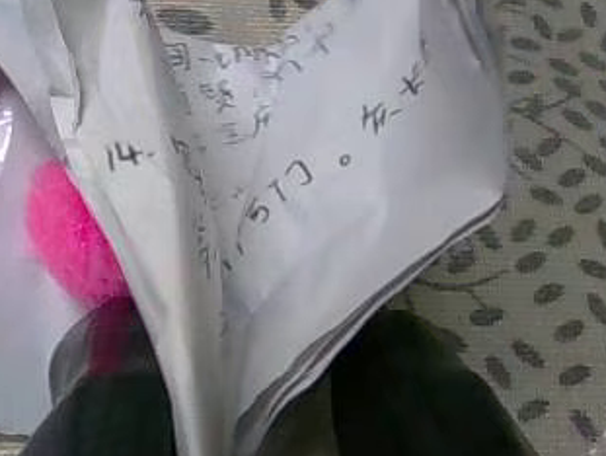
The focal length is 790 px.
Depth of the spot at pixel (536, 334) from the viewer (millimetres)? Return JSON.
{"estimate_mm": 111}
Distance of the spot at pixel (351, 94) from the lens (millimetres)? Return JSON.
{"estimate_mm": 112}
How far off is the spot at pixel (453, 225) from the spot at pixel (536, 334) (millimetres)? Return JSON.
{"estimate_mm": 22}
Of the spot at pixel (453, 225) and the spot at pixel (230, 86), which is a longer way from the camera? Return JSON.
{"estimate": "spot at pixel (230, 86)"}
